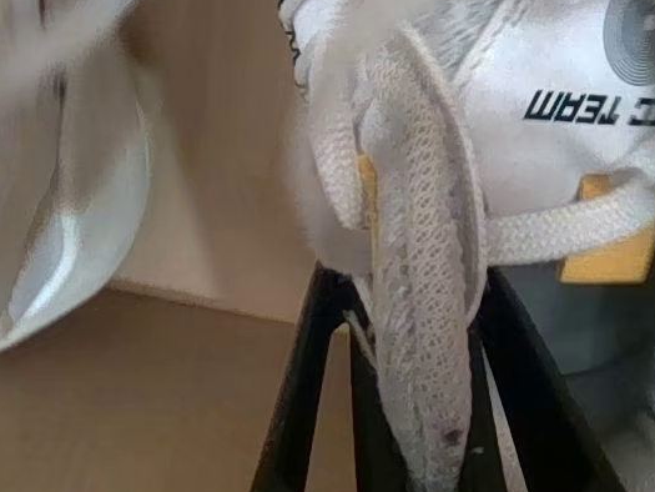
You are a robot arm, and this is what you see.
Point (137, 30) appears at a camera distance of 19 cm.
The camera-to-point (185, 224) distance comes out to 21 cm.
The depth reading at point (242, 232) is 21 cm.
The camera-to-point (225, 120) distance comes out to 20 cm.
